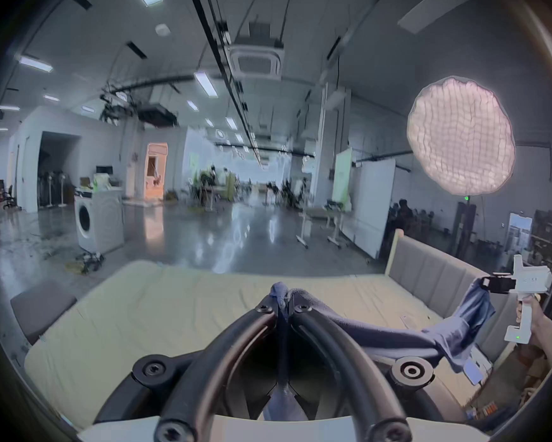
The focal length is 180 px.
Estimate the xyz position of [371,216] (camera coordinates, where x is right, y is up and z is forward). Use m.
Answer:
(1.819, 0.086, 3.133)

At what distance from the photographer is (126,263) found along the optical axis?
1.694 meters

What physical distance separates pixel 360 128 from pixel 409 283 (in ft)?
26.954

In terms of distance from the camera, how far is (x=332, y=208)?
3.546 m

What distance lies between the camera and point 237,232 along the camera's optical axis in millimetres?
3860

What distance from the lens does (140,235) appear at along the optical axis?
8.839 feet

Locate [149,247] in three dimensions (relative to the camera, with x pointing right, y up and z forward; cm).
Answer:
(-194.7, -40.9, 233.1)

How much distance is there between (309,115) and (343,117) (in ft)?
5.701

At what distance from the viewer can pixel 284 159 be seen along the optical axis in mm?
7748

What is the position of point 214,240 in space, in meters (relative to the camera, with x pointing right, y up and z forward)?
(-1.130, -0.354, 3.166)

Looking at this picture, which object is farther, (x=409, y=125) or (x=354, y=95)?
(x=354, y=95)

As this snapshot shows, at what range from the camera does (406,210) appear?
387.3 cm

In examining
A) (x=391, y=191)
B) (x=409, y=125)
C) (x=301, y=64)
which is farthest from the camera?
(x=301, y=64)

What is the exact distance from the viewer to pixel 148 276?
0.907m

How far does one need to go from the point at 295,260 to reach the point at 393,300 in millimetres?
1842

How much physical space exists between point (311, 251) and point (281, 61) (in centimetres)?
349.7

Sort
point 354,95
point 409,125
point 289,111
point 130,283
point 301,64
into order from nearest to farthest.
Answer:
point 130,283
point 409,125
point 301,64
point 354,95
point 289,111

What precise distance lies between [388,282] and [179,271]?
150.4 cm

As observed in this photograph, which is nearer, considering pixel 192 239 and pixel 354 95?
pixel 192 239

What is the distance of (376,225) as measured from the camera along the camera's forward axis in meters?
2.933

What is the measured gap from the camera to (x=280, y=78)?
2921 mm

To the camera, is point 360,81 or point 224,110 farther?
point 224,110

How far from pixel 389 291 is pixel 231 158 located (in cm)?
770.6
